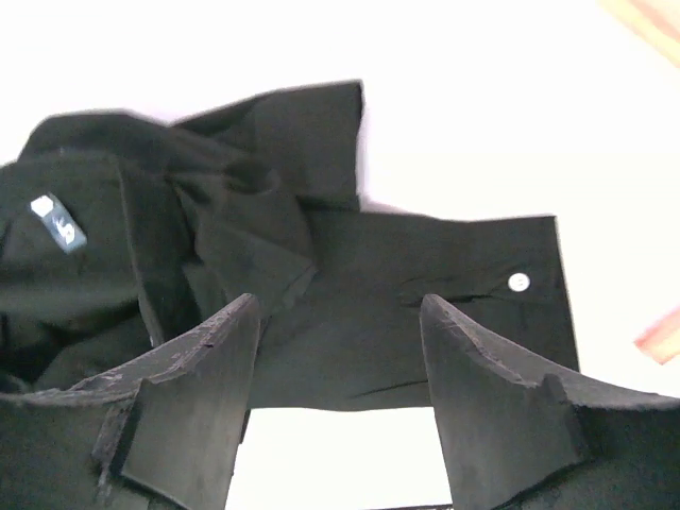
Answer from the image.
> Hey, can you tell whether the gripper is left or right of the flat sleeve located at (x=425, y=277) in this picture?
A. left
B. right
A
> Is the white cuff button located at (x=517, y=282) left of the robot's gripper in this frame?
A. Yes
B. No
B
> With a forward move of 6 inches, do the fingertips end up short of where they'd be level with the white cuff button located at (x=517, y=282)?
A. No
B. Yes
A
